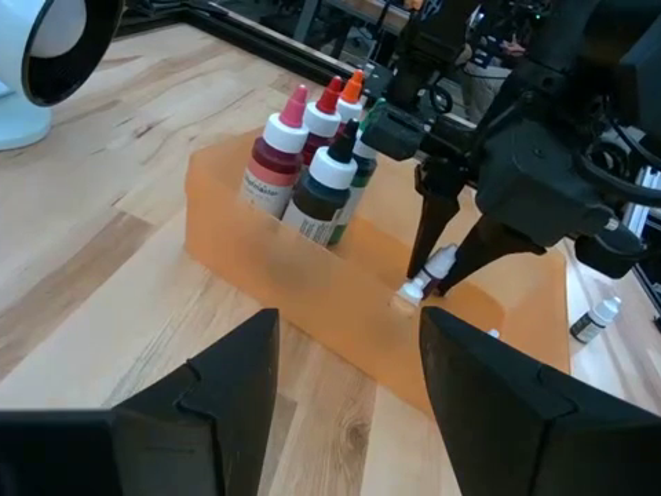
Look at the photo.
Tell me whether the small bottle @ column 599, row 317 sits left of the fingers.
Nope.
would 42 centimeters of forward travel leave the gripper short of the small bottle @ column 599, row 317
Nope.
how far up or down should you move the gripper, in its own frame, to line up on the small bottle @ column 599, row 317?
Down: 13.6 centimeters.
